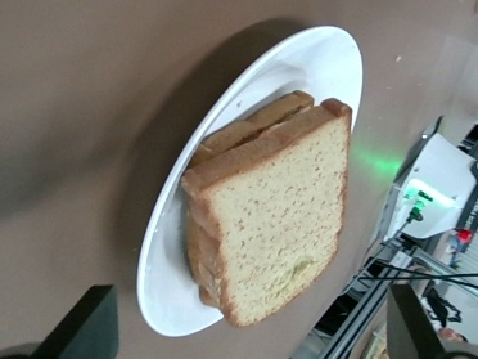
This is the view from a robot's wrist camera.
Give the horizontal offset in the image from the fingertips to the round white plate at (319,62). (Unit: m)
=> 0.034 right
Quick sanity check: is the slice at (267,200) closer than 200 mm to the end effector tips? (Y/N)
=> Y
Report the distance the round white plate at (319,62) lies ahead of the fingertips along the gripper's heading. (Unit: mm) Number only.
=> 185
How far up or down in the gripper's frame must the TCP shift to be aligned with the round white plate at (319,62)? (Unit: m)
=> 0.079 up
